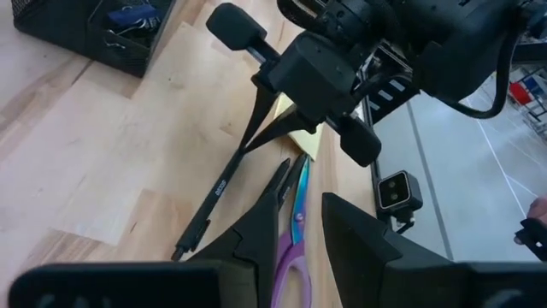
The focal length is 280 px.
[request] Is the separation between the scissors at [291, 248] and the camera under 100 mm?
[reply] No
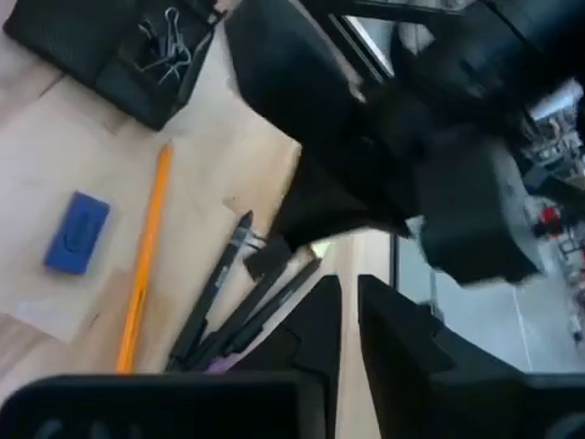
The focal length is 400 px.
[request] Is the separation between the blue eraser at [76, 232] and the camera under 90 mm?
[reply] No
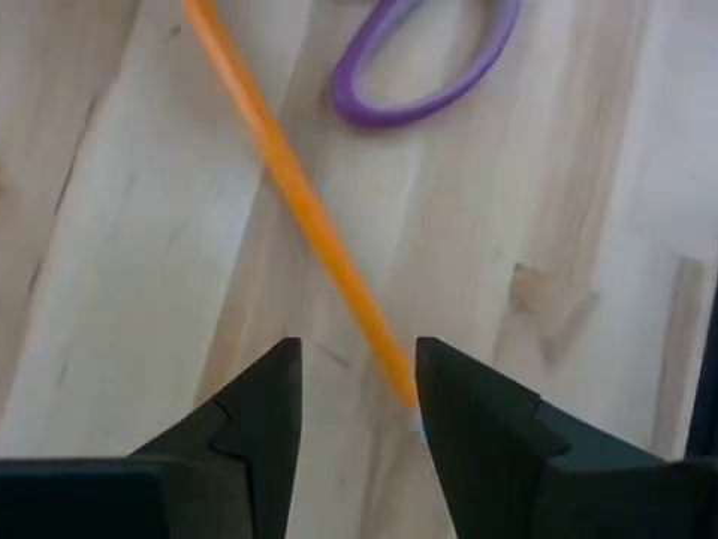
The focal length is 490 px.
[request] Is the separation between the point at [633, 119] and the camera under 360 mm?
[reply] Yes
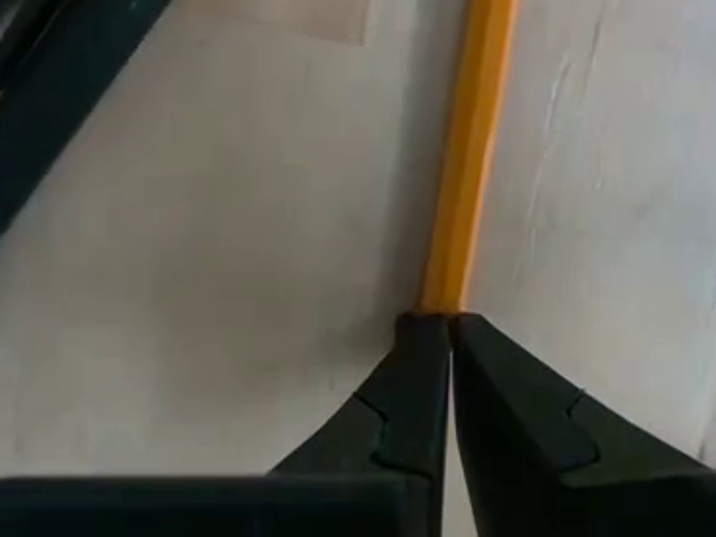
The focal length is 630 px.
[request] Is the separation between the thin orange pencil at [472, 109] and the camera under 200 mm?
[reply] Yes
